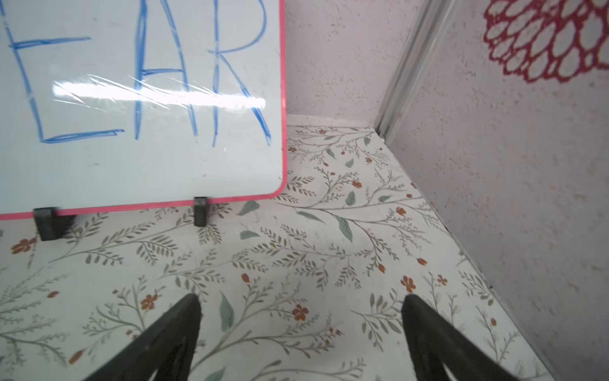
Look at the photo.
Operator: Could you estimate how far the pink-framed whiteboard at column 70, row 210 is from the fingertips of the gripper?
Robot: The fingertips are 26.6 centimetres from the pink-framed whiteboard.
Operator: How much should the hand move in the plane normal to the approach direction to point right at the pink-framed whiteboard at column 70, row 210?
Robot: Move the gripper 23.6 centimetres left and 2.9 centimetres down.
